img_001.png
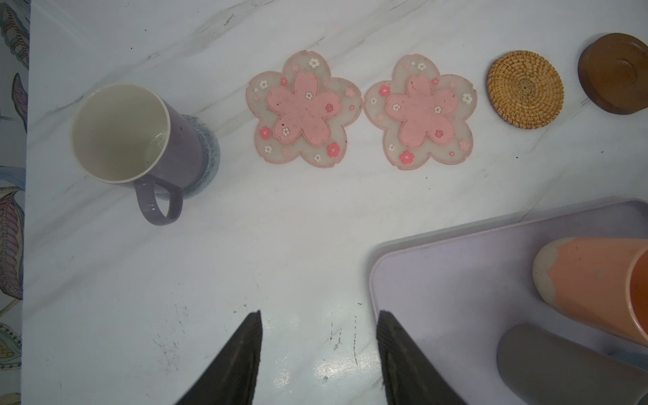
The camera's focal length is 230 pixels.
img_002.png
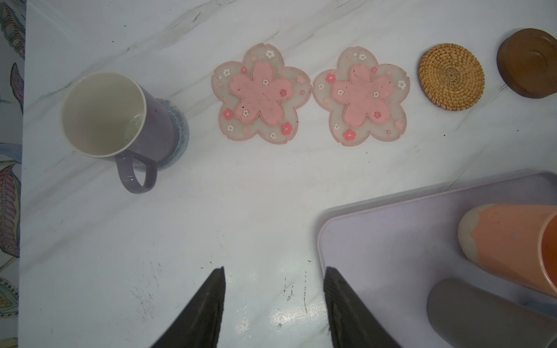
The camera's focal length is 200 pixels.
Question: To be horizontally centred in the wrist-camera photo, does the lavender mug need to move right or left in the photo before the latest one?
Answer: right

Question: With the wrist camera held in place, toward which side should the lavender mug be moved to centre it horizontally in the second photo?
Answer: right

